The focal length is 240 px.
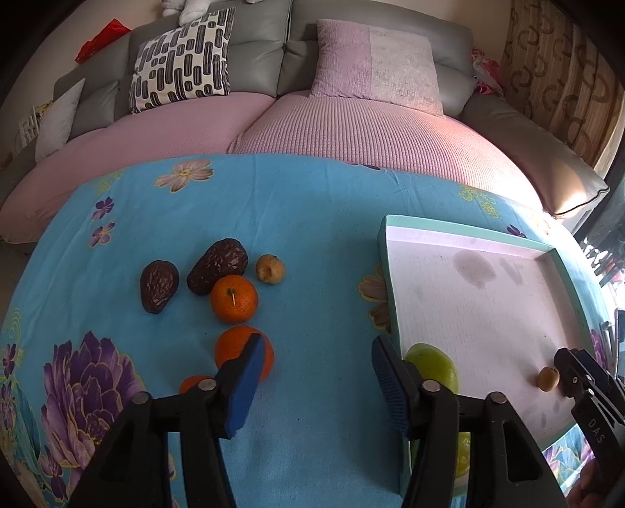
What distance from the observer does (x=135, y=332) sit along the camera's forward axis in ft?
0.507

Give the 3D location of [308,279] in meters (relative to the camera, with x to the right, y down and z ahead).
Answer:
(-0.007, 0.003, 0.200)

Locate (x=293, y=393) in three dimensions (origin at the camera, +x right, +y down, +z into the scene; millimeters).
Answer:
(-15, 78, 146)

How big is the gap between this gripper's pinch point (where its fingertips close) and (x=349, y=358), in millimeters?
47

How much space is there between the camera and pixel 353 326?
0.584 ft

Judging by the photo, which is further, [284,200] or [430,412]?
[284,200]

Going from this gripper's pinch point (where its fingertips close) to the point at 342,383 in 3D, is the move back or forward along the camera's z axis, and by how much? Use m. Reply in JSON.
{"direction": "forward", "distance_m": 0.021}

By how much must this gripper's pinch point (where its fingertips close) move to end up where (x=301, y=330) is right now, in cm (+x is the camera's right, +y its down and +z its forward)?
(-1.1, 0.6, 4.3)

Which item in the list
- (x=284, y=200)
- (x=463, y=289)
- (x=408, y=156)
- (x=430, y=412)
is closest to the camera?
(x=430, y=412)

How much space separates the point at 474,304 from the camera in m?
0.193

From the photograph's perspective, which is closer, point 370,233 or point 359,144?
point 370,233

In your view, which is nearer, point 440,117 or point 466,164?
point 466,164

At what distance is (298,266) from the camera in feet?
0.679

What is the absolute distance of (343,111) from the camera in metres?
0.433

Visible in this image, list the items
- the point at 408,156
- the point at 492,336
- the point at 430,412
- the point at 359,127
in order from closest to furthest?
the point at 430,412
the point at 492,336
the point at 408,156
the point at 359,127

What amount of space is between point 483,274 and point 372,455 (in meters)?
0.209

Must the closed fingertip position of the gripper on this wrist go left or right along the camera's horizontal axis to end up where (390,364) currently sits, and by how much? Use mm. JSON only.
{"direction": "right", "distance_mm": 30}

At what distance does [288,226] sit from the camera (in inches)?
9.12

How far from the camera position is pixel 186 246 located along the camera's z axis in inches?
8.20

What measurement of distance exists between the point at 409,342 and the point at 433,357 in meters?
0.036

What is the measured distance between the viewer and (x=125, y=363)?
137mm

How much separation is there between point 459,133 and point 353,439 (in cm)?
66.1

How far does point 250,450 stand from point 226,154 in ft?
1.176

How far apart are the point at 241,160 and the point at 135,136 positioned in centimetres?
38.8

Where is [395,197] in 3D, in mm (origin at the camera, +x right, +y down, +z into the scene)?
(97, -95, 272)

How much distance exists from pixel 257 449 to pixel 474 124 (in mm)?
1019

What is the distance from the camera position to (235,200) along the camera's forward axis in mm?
248
